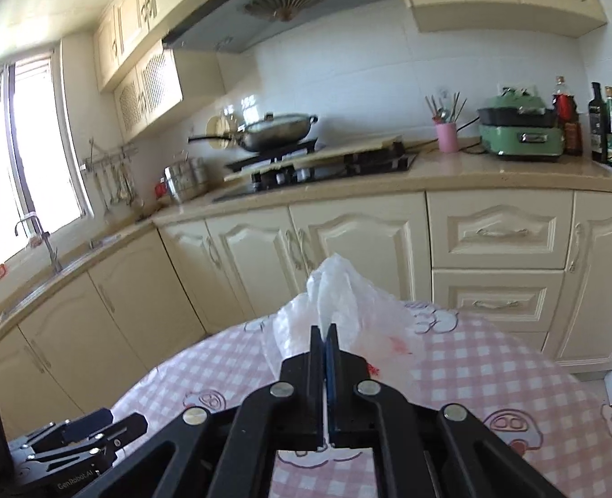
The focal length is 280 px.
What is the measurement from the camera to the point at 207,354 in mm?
336

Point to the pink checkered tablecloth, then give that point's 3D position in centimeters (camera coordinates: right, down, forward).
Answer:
(475, 368), at (15.8, 11.1, 20.8)

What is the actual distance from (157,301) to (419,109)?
4.862 feet

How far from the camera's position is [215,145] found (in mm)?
1536

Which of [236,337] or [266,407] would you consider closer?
[266,407]

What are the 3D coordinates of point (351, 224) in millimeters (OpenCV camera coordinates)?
(123, -68, 752)

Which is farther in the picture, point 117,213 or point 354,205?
point 117,213

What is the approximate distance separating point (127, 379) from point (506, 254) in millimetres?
1553

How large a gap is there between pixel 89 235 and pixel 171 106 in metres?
0.917

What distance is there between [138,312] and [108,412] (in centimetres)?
113.8

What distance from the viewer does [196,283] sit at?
128.4cm

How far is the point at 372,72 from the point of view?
99.8 centimetres

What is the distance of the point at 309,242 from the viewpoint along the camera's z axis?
0.848 meters

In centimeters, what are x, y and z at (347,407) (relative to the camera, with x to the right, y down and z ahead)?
(1.2, 4.7, 7.2)

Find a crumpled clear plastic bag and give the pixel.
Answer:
(362, 318)

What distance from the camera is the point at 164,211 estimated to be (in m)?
1.427

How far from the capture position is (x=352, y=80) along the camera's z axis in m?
1.054

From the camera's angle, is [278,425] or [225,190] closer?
[278,425]

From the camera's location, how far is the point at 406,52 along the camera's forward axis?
88.9 cm
